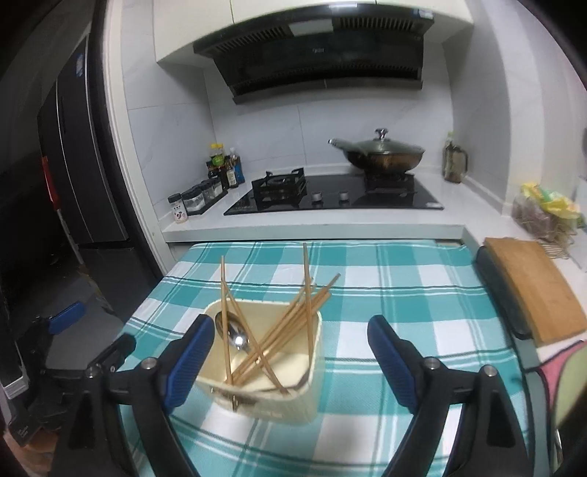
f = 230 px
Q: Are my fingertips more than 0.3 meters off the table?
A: No
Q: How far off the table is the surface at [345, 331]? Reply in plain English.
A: It's 0.000 meters up.
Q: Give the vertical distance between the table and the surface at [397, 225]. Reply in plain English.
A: It's 0.045 meters up.
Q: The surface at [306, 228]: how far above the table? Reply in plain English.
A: Its height is 0.041 meters.
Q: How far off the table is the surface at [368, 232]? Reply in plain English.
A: Its height is 0.025 meters.
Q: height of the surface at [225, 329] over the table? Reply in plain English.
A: It's 0.098 meters up.
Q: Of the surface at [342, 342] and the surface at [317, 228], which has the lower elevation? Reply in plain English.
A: It's the surface at [342, 342].
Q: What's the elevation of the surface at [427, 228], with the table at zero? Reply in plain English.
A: Its height is 0.040 meters.
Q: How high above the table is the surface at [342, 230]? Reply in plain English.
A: It's 0.032 meters up.
